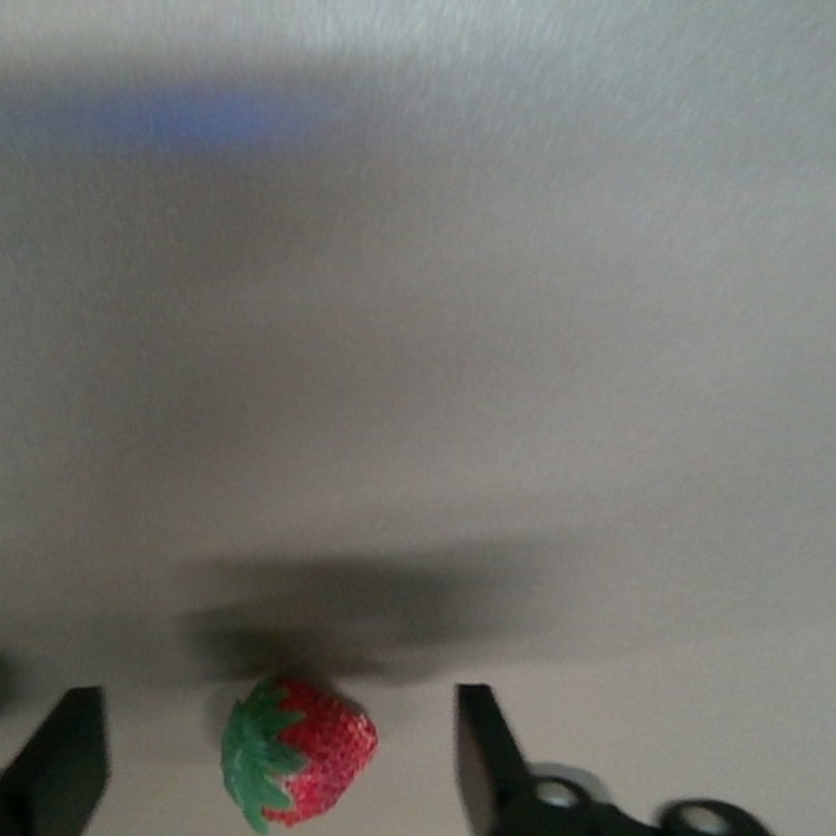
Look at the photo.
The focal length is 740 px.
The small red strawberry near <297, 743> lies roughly 0.8 cm from the fingertips.
